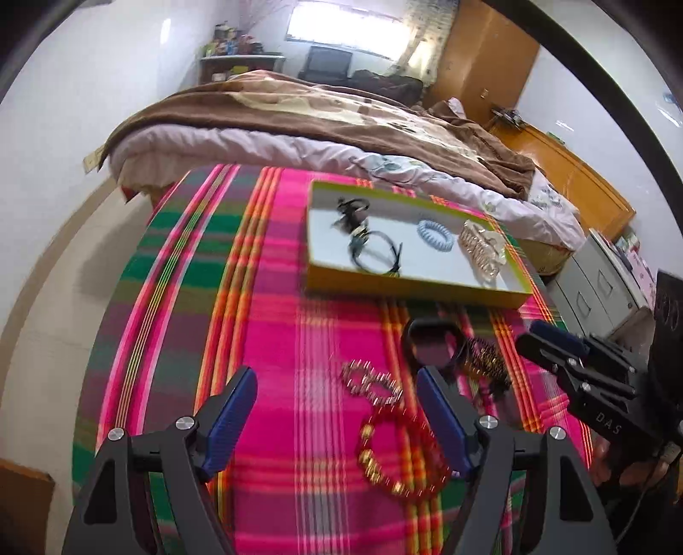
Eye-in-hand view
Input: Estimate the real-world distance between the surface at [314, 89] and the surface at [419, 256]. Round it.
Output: 134 cm
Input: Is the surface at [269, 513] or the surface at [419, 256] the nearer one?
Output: the surface at [269, 513]
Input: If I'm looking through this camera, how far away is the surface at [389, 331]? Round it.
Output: 23 cm
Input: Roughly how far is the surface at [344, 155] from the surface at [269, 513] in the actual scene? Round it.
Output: 69 cm
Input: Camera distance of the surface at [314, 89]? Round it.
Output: 108 cm
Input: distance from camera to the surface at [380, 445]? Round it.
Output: 16 cm
